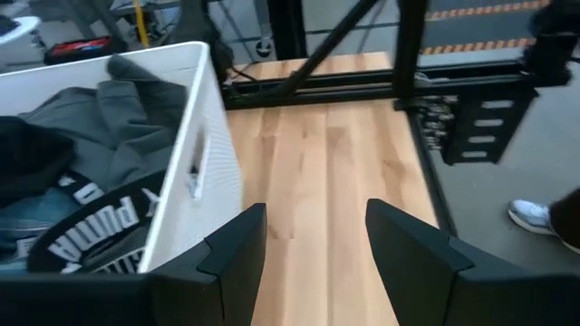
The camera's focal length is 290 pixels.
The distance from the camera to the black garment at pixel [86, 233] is 28.8 cm.
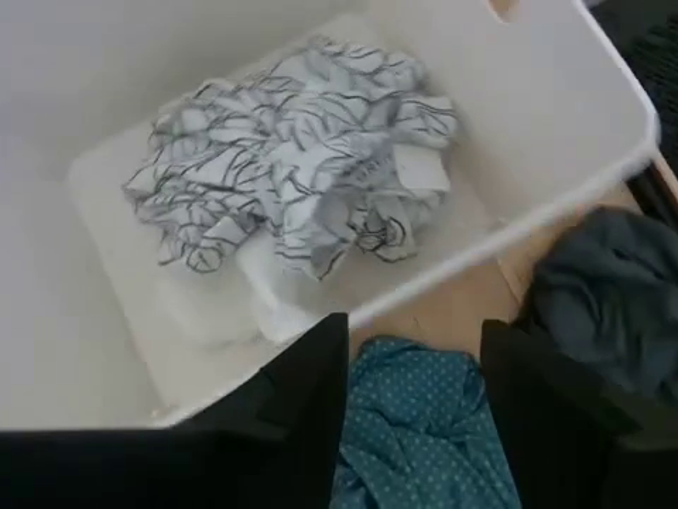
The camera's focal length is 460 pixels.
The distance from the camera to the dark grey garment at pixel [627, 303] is 33.0 cm.
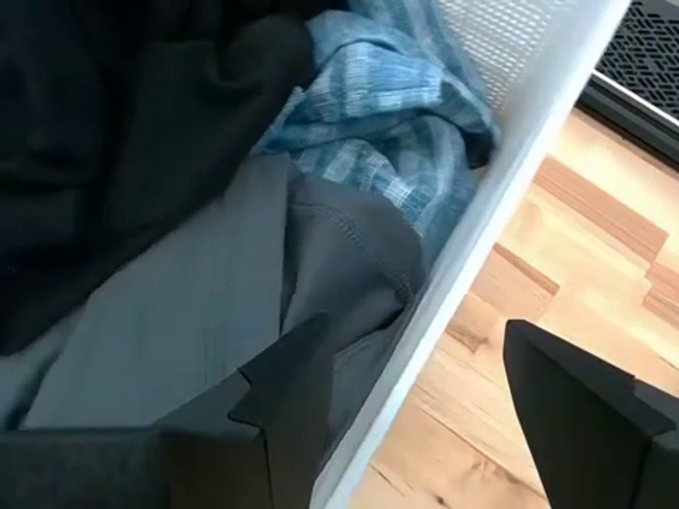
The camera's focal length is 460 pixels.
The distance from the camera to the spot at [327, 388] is 9.5 cm.
